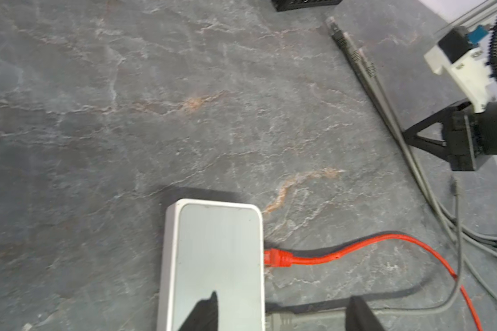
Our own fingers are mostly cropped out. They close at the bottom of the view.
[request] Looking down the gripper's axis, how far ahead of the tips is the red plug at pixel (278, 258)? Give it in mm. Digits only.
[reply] 123
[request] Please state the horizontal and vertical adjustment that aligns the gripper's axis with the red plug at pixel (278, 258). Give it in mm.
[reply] 4 to the right, 103 down
